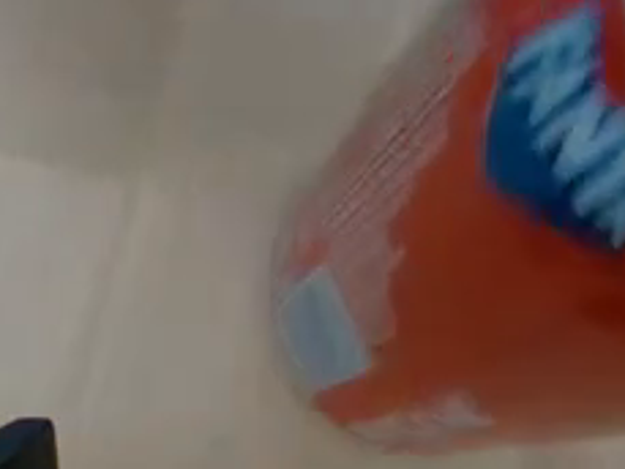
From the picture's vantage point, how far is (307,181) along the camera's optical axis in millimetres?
194

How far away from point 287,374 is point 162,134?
0.188ft

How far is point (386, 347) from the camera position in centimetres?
12.7

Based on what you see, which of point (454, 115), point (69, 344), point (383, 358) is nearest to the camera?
point (454, 115)

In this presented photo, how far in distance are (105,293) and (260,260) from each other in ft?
0.108

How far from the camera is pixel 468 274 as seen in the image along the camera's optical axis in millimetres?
101

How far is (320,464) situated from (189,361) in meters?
0.034

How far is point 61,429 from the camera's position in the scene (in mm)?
167

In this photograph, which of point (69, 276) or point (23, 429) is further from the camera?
point (69, 276)

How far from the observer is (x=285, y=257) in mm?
186

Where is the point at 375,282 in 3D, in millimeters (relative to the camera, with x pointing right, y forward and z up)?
(9, 124, -7)

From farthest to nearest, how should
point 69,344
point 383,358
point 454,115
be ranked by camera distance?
point 69,344 → point 383,358 → point 454,115

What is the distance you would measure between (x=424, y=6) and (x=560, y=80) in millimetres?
139

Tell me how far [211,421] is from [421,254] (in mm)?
81

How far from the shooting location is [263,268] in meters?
0.186

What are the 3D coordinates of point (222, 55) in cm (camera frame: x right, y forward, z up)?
(-2.0, 19.7, 3.9)

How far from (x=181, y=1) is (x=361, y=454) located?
0.106 meters

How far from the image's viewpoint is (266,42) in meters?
0.201

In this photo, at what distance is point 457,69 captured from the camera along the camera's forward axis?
9.9 cm

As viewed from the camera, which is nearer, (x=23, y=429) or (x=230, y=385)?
(x=23, y=429)

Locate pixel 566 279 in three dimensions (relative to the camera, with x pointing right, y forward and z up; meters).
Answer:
(0.025, 0.087, -0.005)

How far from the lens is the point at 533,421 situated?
11.5 centimetres
